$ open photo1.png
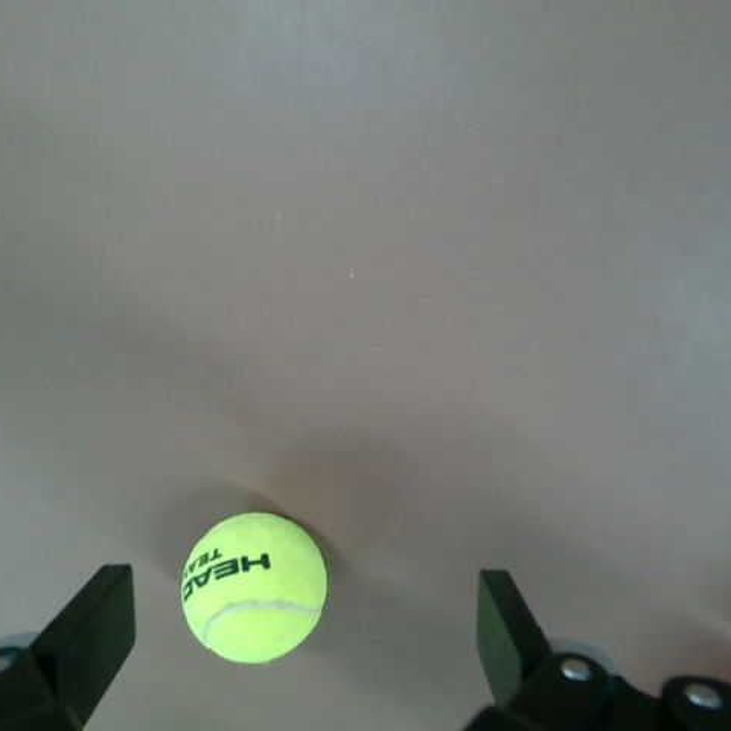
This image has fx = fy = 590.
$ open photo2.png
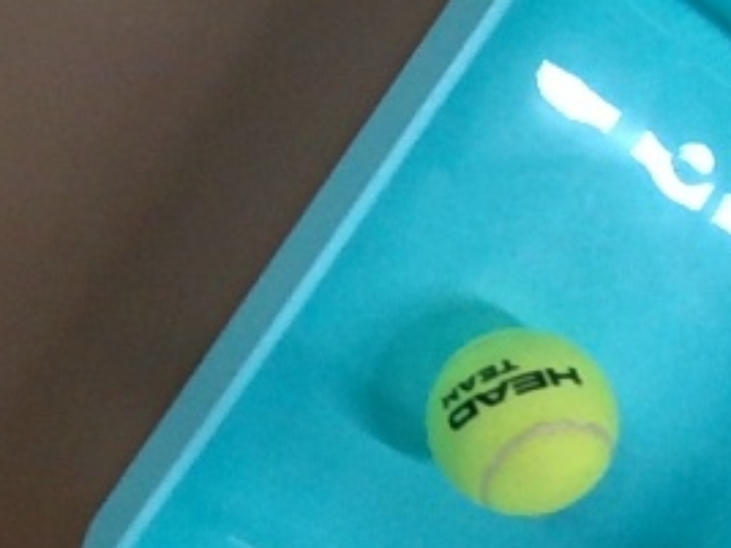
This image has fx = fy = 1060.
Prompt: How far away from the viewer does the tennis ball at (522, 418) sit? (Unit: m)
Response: 0.345 m

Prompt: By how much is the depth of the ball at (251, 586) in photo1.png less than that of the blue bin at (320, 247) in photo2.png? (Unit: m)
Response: 0.052 m

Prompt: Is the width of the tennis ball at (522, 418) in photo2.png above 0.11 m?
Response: no

